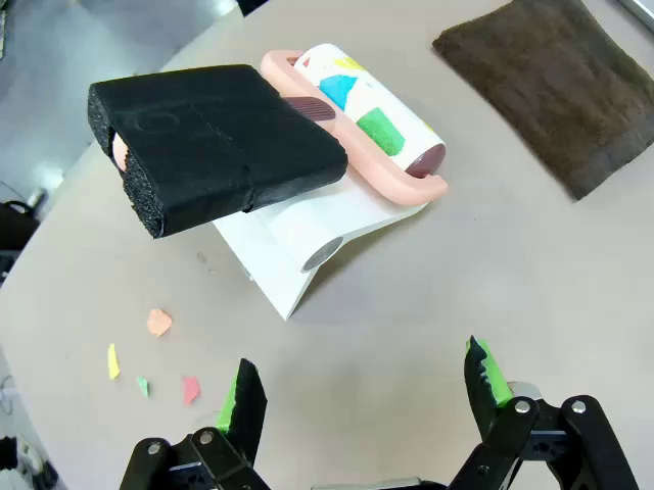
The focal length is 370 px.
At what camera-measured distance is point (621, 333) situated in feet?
0.676

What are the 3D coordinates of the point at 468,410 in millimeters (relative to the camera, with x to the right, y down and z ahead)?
(89, 96, 220)

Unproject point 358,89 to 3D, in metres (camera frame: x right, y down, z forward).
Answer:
(0.013, -0.093, 0.180)

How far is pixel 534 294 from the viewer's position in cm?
22.1

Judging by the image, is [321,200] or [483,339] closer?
[321,200]

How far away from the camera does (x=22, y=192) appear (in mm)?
1072

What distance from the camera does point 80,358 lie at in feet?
0.894

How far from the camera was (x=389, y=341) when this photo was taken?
0.234 metres

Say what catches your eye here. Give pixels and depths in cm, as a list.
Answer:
- roller (373,123): 17.7 cm

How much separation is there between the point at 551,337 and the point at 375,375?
0.402ft

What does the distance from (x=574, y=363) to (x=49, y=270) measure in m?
0.457

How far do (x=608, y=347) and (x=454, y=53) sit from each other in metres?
0.246

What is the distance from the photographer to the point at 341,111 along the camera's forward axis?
0.182 meters

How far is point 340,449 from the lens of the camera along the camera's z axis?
0.230m

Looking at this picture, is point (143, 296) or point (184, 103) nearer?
point (184, 103)

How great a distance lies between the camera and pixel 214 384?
24.9 cm

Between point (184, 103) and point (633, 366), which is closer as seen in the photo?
point (184, 103)
